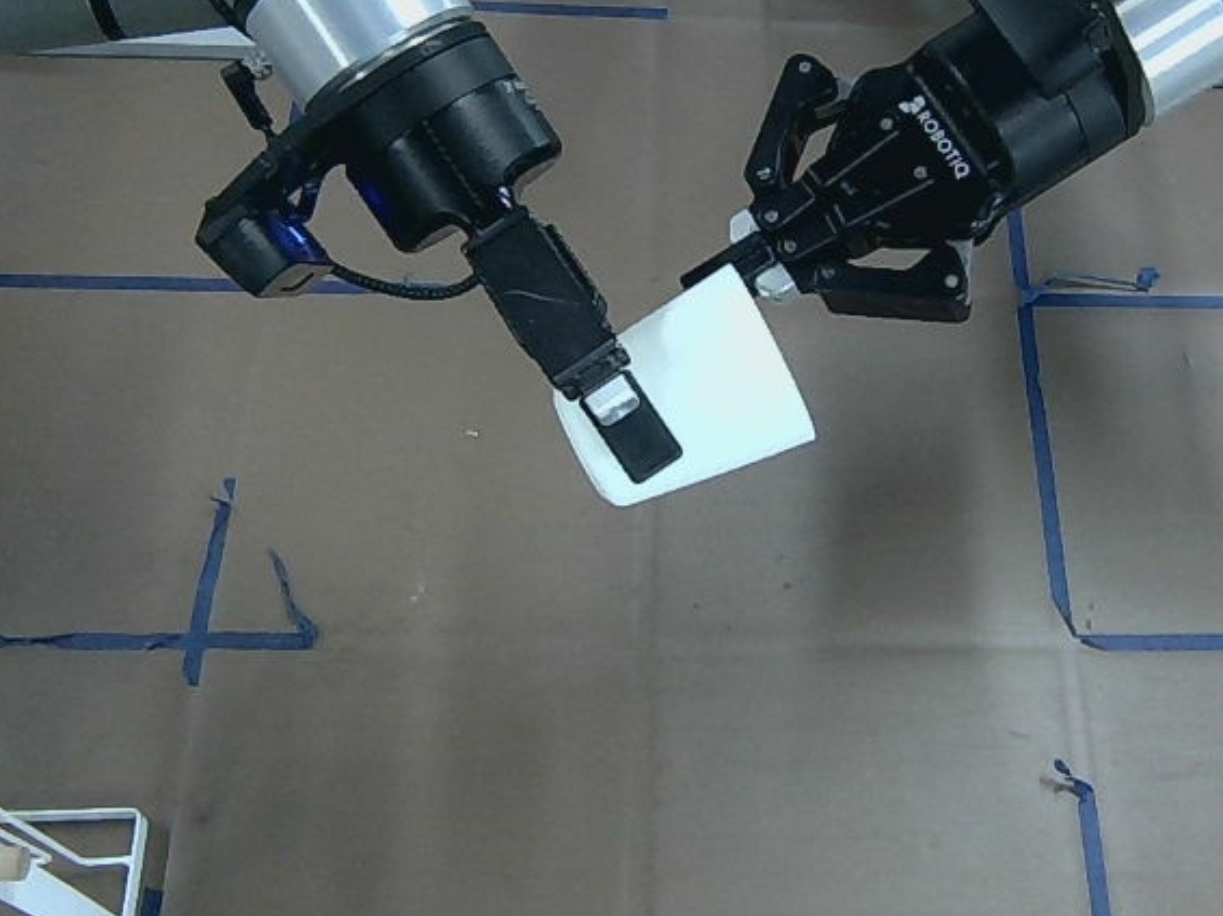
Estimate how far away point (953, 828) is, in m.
0.807
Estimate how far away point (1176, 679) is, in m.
0.855
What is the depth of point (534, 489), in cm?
89.7
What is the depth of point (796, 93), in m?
0.604
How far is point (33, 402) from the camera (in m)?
0.907
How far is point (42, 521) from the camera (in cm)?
87.0
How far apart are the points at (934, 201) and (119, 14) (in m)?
0.350
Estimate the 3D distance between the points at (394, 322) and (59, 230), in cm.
23.2
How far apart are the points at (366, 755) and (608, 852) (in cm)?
14.2
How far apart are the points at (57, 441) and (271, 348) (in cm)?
13.4
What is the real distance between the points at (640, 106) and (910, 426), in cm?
30.5
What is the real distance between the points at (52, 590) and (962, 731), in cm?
51.9
